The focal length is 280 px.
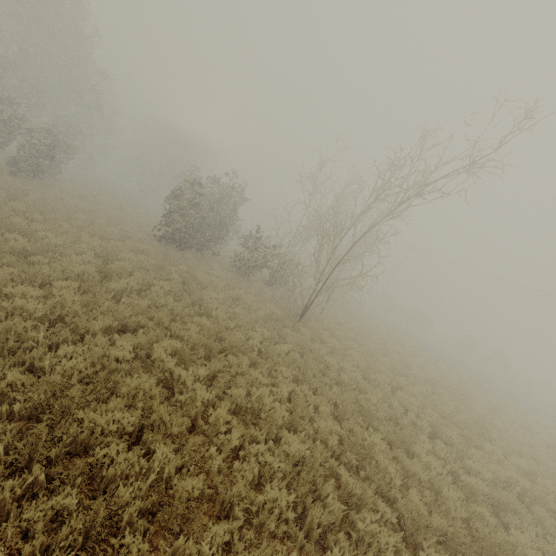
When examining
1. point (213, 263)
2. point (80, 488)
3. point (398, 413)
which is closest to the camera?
point (80, 488)

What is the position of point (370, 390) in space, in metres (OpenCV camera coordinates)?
(3.17, 3.86, 9.54)

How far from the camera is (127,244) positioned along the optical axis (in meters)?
14.4

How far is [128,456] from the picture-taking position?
3973 millimetres

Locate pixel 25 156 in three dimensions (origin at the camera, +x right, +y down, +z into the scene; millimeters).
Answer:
(-16809, -8072, 18516)

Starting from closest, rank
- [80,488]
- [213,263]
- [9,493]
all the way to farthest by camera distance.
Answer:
[9,493] → [80,488] → [213,263]

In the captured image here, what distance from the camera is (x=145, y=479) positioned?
12.0 ft

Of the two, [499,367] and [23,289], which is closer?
[23,289]

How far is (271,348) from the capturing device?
30.8 feet

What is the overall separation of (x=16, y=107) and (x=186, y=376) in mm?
23692

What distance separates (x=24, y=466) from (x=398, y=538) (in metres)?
5.58

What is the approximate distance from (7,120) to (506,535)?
30.4 meters

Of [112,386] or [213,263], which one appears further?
[213,263]

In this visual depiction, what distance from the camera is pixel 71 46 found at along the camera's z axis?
26547 mm

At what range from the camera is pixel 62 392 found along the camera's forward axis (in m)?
4.31

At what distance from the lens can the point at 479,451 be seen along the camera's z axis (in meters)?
9.22

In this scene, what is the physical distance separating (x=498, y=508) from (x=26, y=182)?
2722cm

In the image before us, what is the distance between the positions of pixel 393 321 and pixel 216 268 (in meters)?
27.4

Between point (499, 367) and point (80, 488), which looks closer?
point (80, 488)

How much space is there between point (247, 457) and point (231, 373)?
7.62 feet

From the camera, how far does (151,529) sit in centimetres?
318

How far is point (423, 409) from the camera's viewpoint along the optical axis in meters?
10.9
